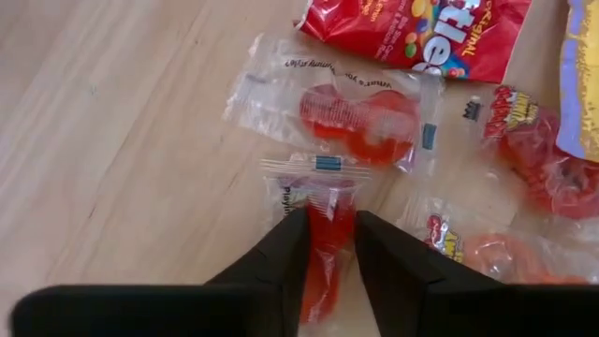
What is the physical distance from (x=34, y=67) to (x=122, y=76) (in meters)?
0.03

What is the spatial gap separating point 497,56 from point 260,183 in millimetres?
81

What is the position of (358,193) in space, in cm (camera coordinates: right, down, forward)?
(1.8, 0.7, 9.6)

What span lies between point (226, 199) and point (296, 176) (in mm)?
23

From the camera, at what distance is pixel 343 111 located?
93mm

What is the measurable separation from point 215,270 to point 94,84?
7.2 centimetres

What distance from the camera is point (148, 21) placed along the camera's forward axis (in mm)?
97

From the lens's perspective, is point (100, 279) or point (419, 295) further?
point (100, 279)

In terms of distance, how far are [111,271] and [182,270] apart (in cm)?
2.3

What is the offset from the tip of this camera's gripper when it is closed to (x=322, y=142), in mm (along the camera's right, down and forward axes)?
(-4, -28, -15)

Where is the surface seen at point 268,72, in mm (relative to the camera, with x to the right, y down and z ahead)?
(-10, -31, 94)

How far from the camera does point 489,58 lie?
90 mm

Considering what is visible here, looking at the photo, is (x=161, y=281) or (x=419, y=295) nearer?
(x=419, y=295)

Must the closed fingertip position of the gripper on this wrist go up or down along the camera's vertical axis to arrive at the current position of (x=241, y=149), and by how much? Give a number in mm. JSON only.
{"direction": "up", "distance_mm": 26}

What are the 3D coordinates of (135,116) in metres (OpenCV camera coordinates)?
(-0.053, -0.018, 0.096)

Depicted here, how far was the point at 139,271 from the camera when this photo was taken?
9.5cm

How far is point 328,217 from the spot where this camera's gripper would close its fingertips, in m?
0.01

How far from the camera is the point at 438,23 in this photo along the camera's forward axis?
9.0 cm

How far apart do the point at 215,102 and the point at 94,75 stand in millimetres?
42

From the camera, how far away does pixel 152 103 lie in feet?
0.32

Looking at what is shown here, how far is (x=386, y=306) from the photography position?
0.259ft

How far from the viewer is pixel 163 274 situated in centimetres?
9.5

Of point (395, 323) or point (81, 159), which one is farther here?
point (81, 159)

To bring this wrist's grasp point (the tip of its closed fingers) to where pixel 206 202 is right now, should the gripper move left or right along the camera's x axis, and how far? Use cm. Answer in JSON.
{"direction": "left", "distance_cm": 4.0}

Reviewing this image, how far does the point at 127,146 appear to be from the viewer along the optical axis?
0.316 feet
